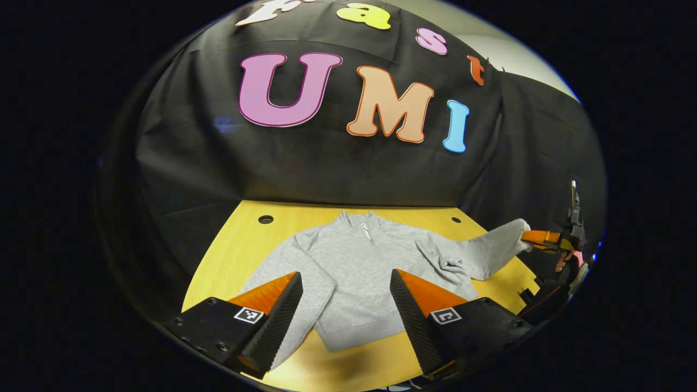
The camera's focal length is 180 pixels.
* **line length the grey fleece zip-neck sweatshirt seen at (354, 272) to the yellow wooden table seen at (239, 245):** 311mm
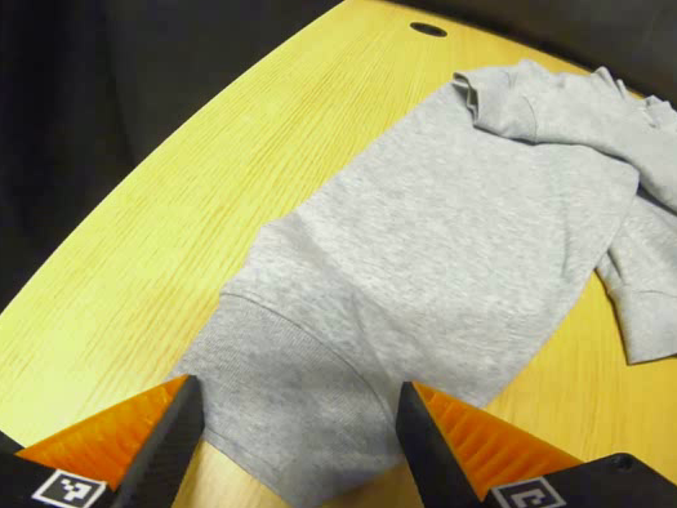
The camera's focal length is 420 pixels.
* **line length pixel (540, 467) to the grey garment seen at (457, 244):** 148mm
